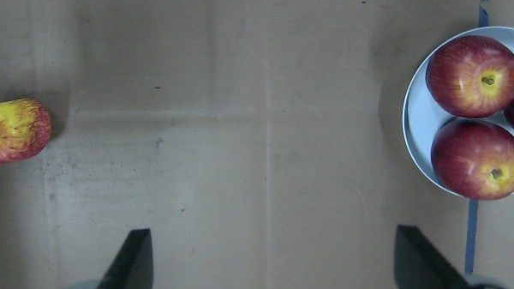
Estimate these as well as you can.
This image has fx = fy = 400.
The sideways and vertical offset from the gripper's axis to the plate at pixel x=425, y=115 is 183 mm to the right and 5 mm up.
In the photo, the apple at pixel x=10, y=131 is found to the left of the gripper.
